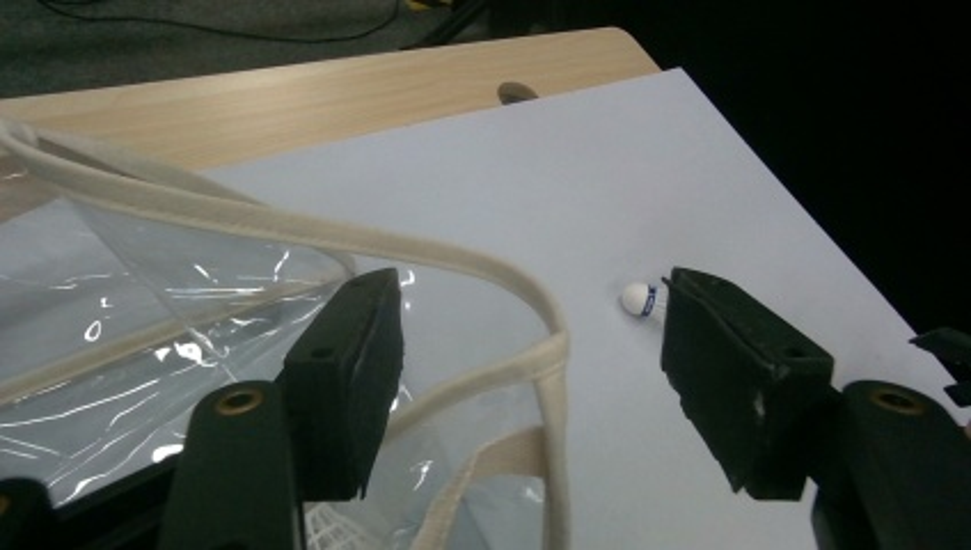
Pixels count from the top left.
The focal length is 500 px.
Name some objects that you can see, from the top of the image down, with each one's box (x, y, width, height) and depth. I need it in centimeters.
- white paper sheet: [208, 71, 742, 479]; 45.1 cm
- clear plastic bag: [0, 121, 568, 427]; 27.9 cm
- white shuttlecock: [621, 282, 45, 39]; 38.5 cm

